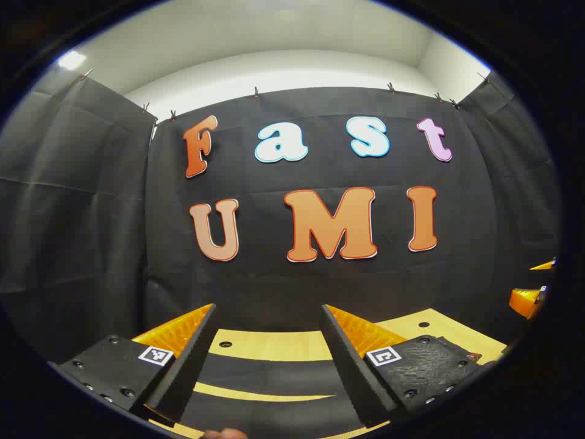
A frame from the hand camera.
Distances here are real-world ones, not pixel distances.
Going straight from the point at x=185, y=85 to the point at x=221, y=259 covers 147.2 cm.
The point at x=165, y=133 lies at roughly 92.7 cm from the camera.
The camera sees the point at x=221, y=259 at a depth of 86.2 cm.
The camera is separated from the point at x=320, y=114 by 86.4 cm.
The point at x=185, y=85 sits 98.1 cm from the camera.
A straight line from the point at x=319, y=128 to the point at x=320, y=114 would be 10.7 cm long.
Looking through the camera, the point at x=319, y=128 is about 85.7 cm away.
